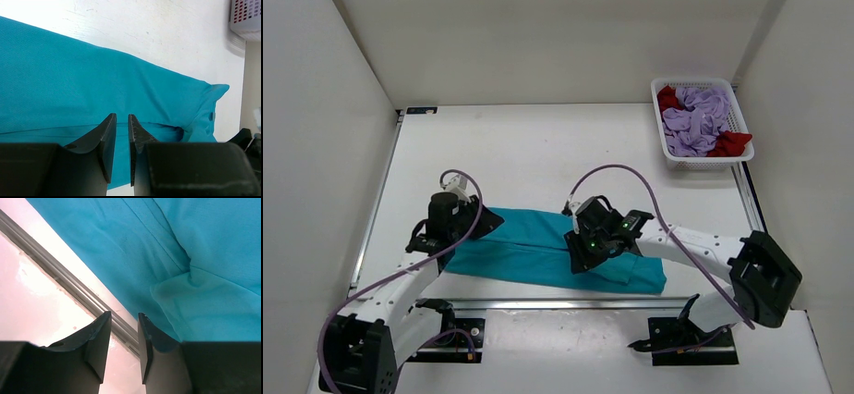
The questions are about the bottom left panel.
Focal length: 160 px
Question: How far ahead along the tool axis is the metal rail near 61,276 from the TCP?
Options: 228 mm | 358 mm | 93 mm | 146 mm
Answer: 93 mm

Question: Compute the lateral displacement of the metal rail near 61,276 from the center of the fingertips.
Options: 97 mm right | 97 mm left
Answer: 97 mm left

